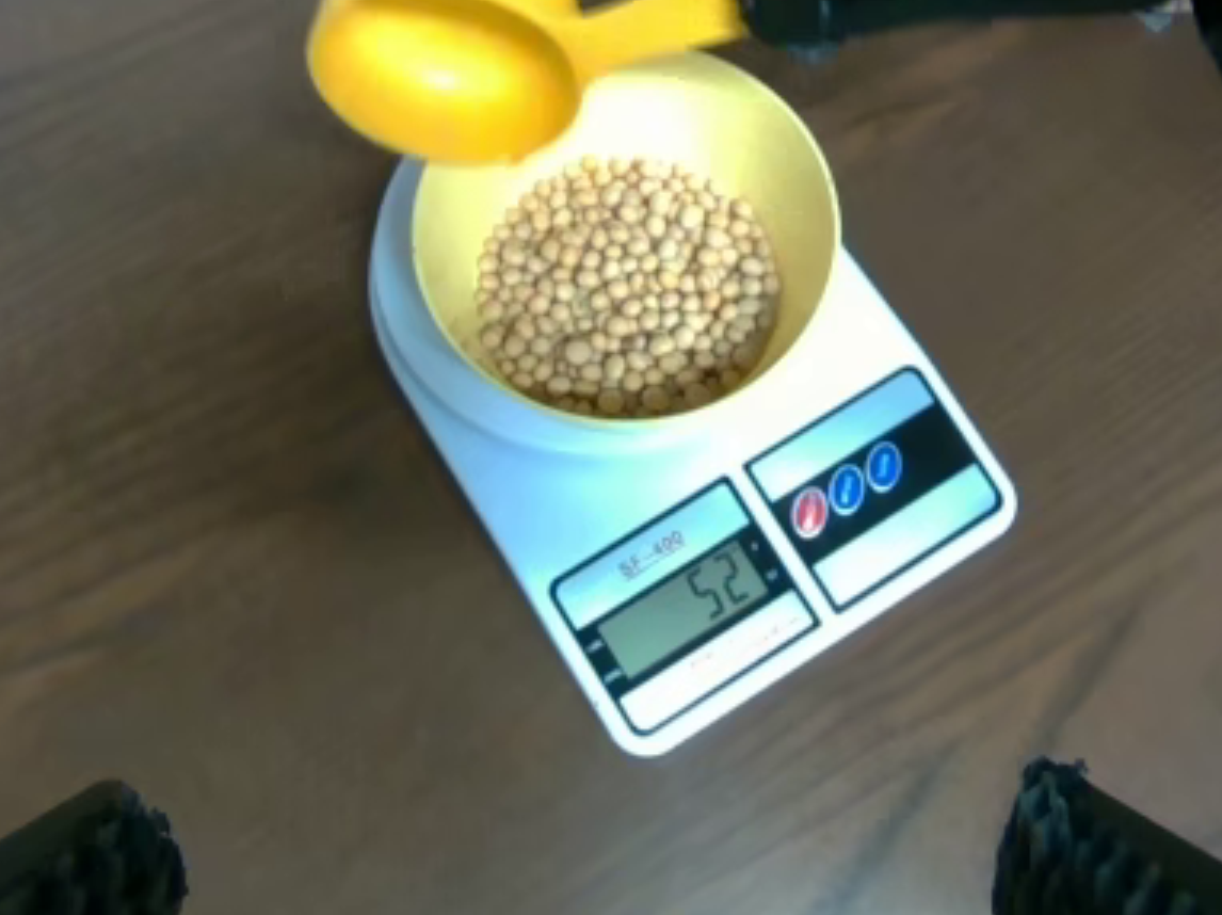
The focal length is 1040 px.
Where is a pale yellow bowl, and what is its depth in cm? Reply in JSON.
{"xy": [686, 110], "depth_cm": 31.7}
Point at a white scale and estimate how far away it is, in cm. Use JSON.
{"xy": [714, 542], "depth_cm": 32.6}
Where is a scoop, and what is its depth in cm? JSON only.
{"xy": [459, 52], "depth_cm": 23.8}
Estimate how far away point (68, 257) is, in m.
0.382
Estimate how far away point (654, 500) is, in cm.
32.9
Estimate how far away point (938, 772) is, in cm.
32.4
